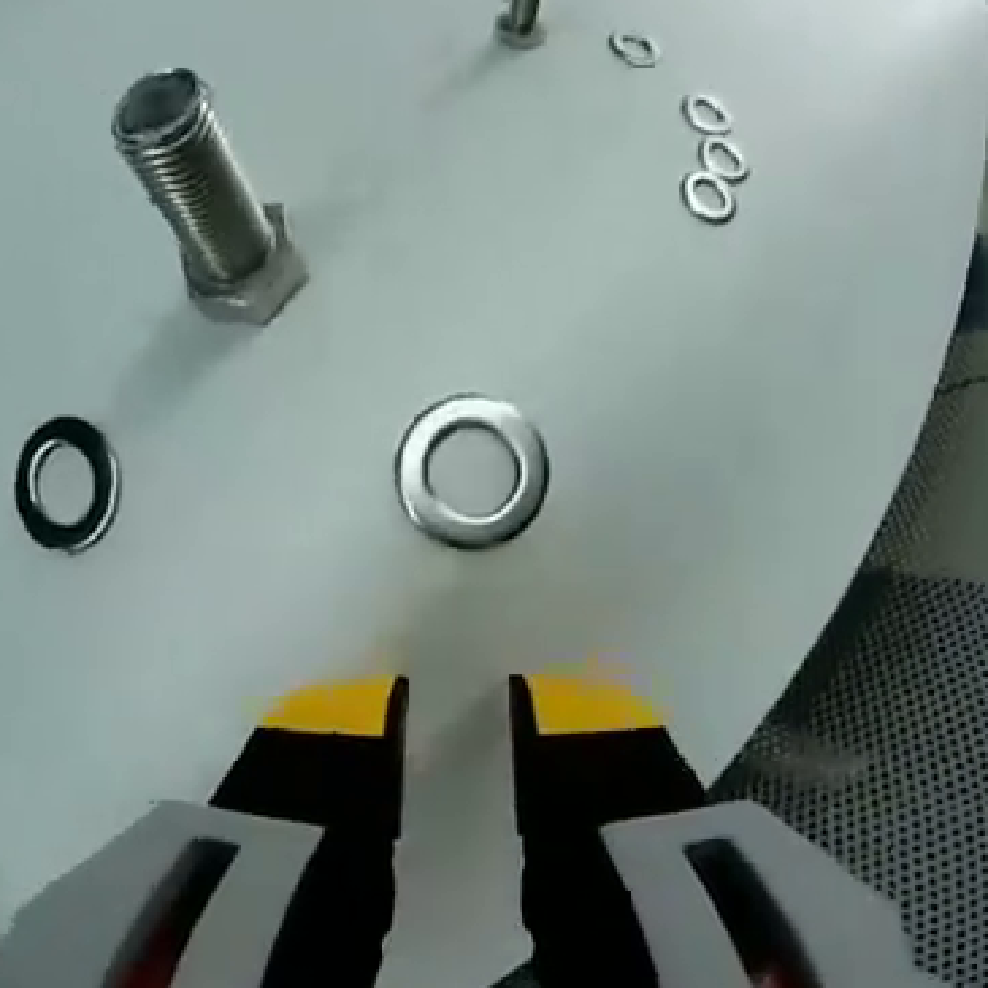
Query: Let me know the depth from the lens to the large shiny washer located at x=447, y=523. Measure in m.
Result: It's 0.13 m away.
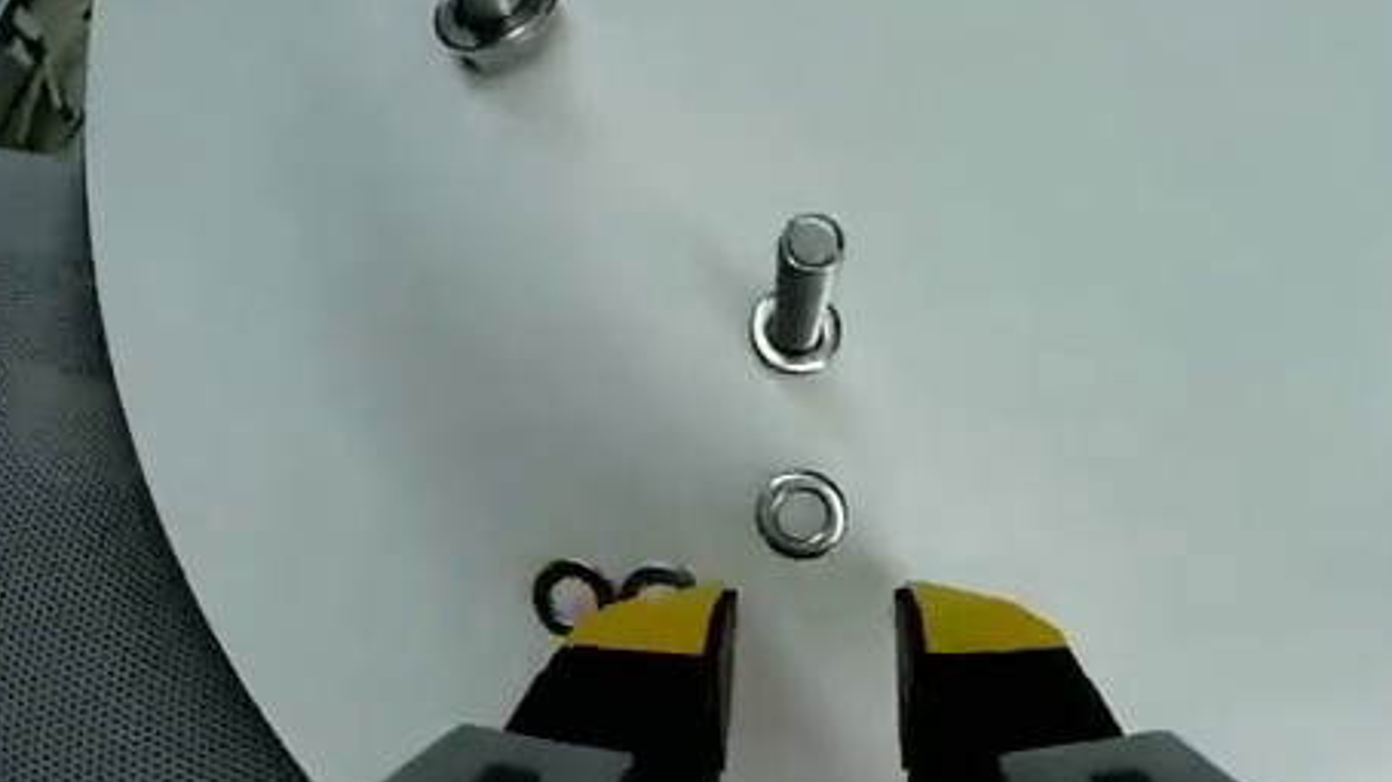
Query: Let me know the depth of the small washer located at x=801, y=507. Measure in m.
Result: It's 0.14 m away.
